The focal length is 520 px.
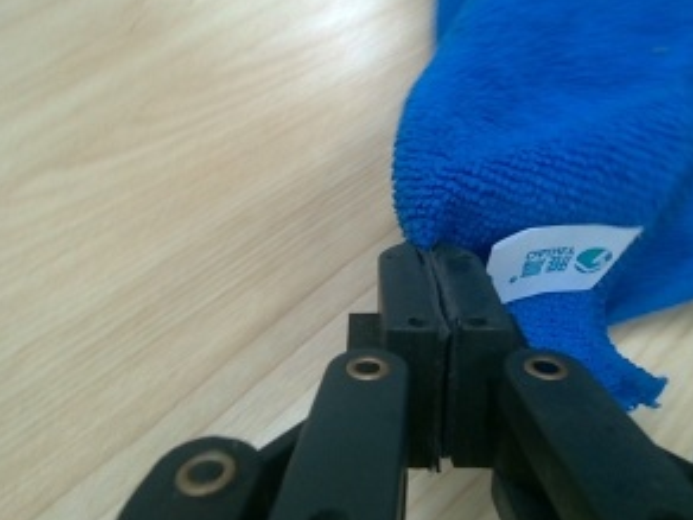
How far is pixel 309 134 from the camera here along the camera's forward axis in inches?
7.01

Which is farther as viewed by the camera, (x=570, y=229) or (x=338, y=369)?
(x=570, y=229)

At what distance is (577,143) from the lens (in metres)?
0.105

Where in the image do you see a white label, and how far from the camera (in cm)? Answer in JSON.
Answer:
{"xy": [561, 260], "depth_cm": 10.5}

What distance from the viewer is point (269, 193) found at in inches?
6.58

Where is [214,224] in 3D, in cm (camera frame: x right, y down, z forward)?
(-4.1, -1.1, 16.4)

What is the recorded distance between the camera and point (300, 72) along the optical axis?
0.195 m

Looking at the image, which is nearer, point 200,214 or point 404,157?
point 404,157

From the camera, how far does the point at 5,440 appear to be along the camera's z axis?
0.452 ft

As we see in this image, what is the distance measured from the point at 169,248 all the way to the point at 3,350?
0.176 ft

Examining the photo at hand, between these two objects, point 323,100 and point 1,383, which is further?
point 323,100

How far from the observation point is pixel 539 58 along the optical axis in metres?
0.145

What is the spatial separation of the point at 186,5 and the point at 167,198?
0.346ft

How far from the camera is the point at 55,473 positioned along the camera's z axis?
5.17 inches

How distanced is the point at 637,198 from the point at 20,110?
21.7 centimetres

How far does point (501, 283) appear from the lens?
0.111m

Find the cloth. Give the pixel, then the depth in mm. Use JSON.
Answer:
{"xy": [601, 115], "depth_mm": 131}

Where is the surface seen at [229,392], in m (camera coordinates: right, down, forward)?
(-0.030, 0.035, 0.136)

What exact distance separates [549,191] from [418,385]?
49 mm
